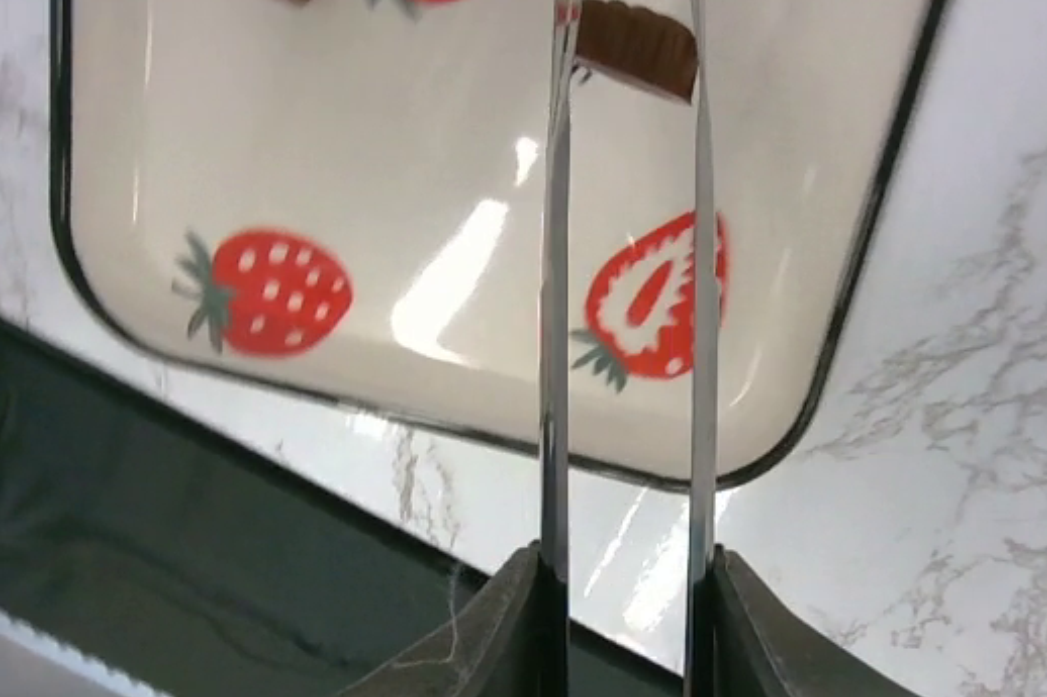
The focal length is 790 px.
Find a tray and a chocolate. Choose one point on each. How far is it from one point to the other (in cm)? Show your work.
Tray: pixel (298, 192), depth ≈ 26.8 cm
Chocolate: pixel (633, 45), depth ≈ 18.5 cm
Offset across the image ≈ 11.5 cm
Depth offset = 26.8 - 18.5 = 8.3 cm
Straight-line distance = √(offset across the image² + depth offset²) = √(11.5² + 8.3²) = 14.2 cm
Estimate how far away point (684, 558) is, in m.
0.302
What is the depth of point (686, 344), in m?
0.272
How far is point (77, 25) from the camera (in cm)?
24.8
